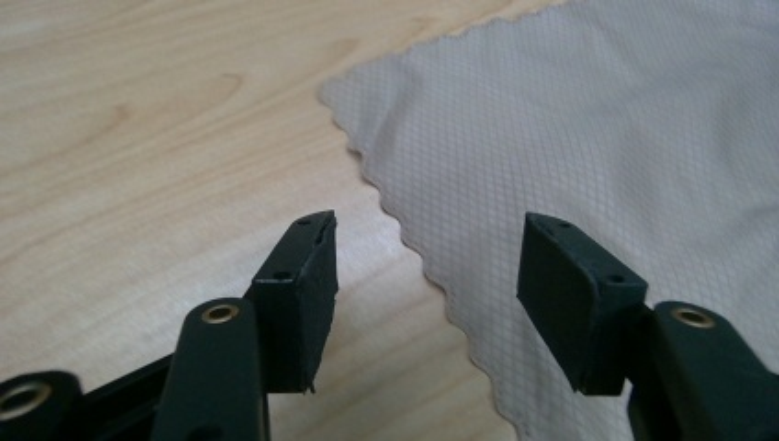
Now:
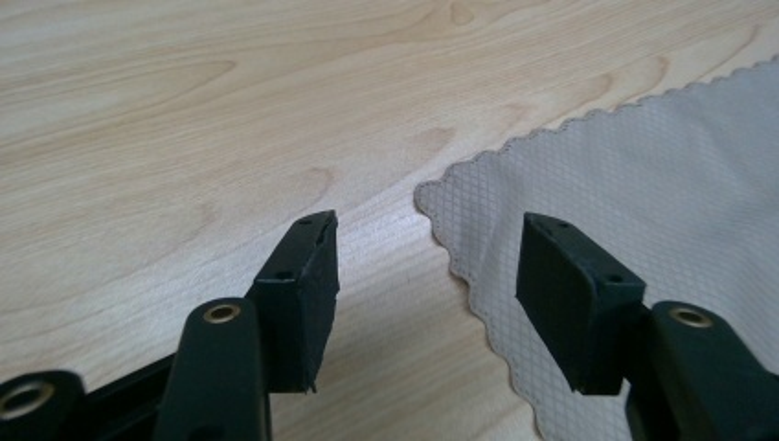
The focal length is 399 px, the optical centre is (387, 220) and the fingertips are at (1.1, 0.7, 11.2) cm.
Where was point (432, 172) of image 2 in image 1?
[336, 72]
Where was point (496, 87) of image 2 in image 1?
[402, 3]
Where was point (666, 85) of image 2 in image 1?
out of view
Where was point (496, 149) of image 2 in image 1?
[398, 52]
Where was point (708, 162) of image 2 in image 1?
[602, 56]
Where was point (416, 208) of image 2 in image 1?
[318, 101]
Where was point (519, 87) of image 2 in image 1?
[423, 3]
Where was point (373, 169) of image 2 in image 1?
[281, 74]
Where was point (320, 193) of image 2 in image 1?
[229, 93]
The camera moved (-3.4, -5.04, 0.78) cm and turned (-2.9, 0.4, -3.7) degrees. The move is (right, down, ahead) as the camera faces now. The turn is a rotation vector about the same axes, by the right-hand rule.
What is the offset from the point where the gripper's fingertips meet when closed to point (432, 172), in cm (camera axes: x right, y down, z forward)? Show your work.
In image 1: (336, 72)
Lens distortion: small
With the camera's turn undone = (336, 72) rotated by (2.9, -0.4, 3.7) degrees = (343, 45)
Parallax in y = 45 - 172 = -127 px
Pixels from centre = 45 - 220 = -175 px
Depth = (focal length · move down - pixels from centre · move ahead) / parallax = (399 · (-5.04) - (-175) · 0.78) / (-127) = (-2010.96 - (-136.5)) / (-127) = -1874.46 / (-127) = 14.8 cm
Right of the camera = (x - centre x) · depth / focal length = (432 - 387) · 14.8 / 399 = 1.7 cm
Down from the camera = (y - centre y) · depth / focal length = (172 - 220) · 14.8 / 399 = -1.8 cm
From the fingertips = (right, down, depth) - fingertips = (1.7, -1.8, 14.8) - (1.1, 0.7, 11.2) = (0.6, -2.5, 3.6) cm
Between the fingers? no
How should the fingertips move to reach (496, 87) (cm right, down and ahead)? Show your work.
In image 1: (402, 3)
Lens distortion: small
With the camera's turn undone = (402, 3) rotated by (2.9, -0.4, 3.7) degrees = (415, -22)
Parallax in y = -22 - 87 = -109 px
Pixels from centre = -22 - 220 = -242 px
Depth = (focal length · move down - pixels from centre · move ahead) / parallax = (399 · (-5.04) - (-242) · 0.78) / (-109) = (-2010.96 - (-188.76)) / (-109) = -1822.2 / (-109) = 16.7 cm
Right of the camera = (x - centre x) · depth / focal length = (496 - 387) · 16.7 / 399 = 4.6 cm
Down from the camera = (y - centre y) · depth / focal length = (87 - 220) · 16.7 / 399 = -5.6 cm
From the fingertips = (right, down, depth) - fingertips = (4.6, -5.6, 16.7) - (1.1, 0.7, 11.2) = (3.5, -6.3, 5.5) cm
Between the fingers? no
